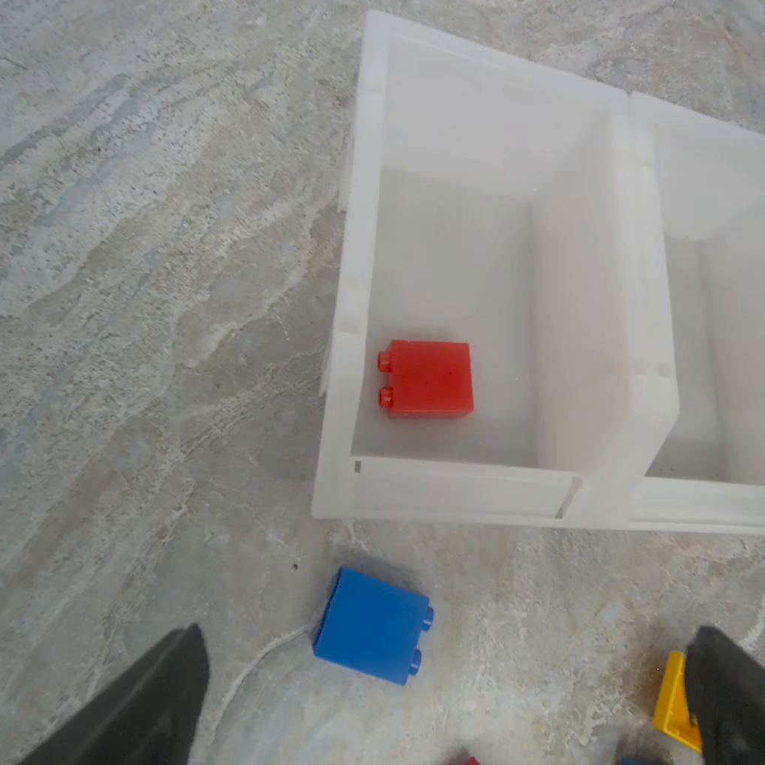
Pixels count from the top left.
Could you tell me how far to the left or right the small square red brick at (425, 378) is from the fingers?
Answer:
left: 0.4 inches
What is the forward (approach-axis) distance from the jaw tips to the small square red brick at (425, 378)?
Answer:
roughly 5.4 inches
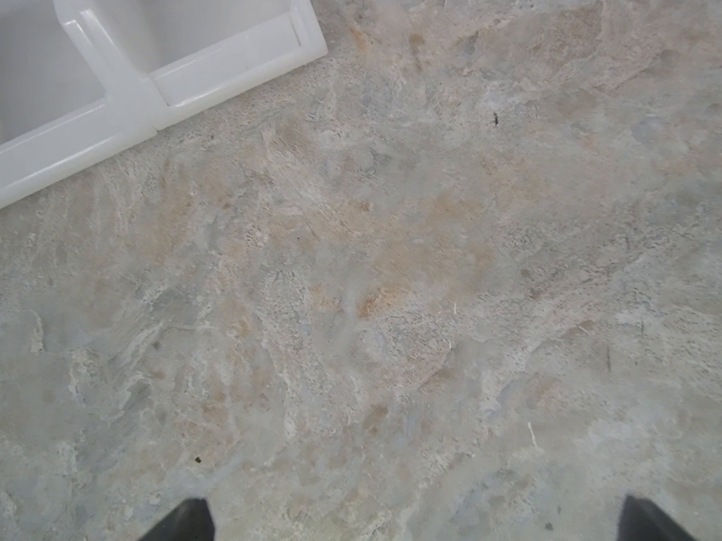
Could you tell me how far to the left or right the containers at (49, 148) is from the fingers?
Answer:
left: 9.9 inches
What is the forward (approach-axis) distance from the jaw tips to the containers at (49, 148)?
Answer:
roughly 9.0 inches
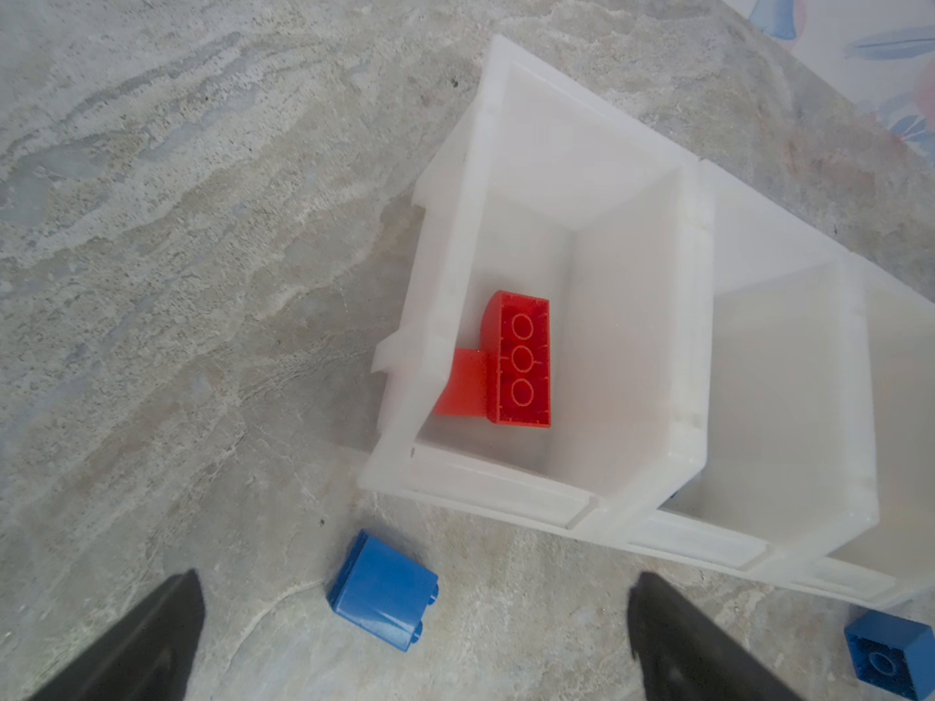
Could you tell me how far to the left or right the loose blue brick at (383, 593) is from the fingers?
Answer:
left: 0.5 inches
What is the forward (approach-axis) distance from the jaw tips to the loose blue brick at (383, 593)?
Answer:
roughly 2.4 inches
